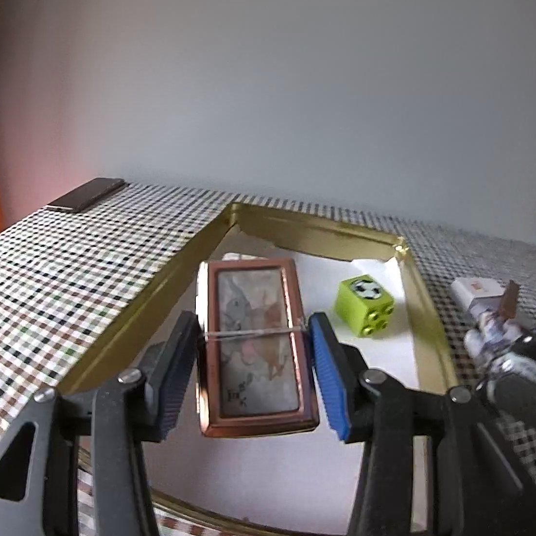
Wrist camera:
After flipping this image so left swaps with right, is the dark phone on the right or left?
right
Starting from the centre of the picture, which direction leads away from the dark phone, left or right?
right
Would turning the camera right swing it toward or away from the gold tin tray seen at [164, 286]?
away from
